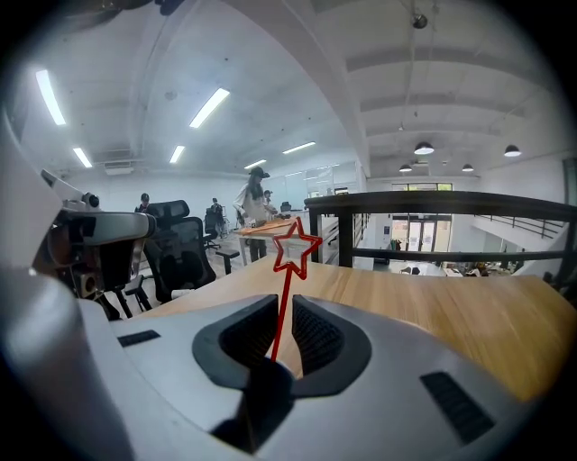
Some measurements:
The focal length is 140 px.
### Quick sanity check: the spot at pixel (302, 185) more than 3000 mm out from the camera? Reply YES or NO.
YES.

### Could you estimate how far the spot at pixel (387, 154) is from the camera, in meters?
5.372 m.

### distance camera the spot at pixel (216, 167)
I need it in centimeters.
593.3 cm.

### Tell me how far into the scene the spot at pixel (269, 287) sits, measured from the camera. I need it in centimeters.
45.9 cm.

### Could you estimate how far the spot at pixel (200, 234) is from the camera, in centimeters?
105.6 cm.

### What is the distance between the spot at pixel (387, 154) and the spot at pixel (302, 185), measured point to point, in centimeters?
465.6 cm.

